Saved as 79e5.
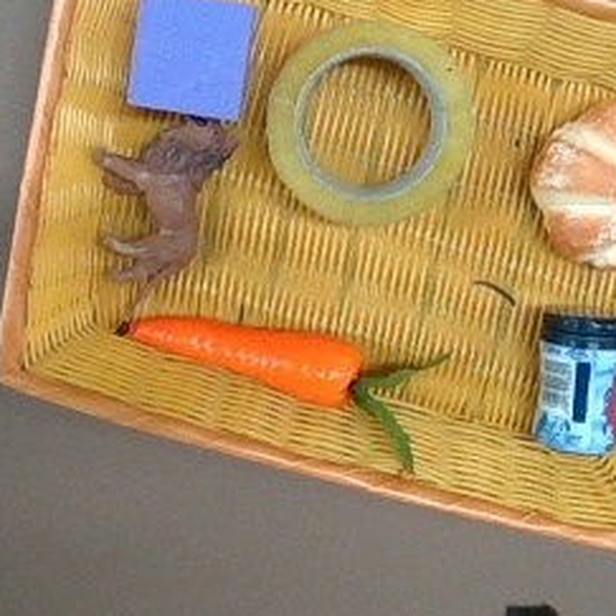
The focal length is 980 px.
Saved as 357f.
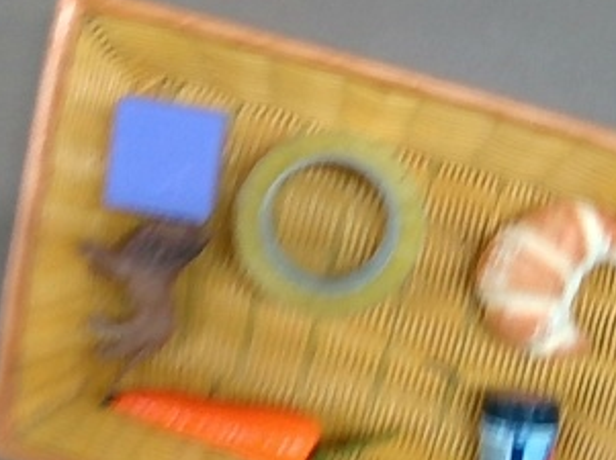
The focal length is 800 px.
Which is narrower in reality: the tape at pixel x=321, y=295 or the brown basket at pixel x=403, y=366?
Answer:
tape
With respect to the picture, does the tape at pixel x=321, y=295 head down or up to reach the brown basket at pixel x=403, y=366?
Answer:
down
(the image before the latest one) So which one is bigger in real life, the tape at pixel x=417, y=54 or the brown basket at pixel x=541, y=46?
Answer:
brown basket
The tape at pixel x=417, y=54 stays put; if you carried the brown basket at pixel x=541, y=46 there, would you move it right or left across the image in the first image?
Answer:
left
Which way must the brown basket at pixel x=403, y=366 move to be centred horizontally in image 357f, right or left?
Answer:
left
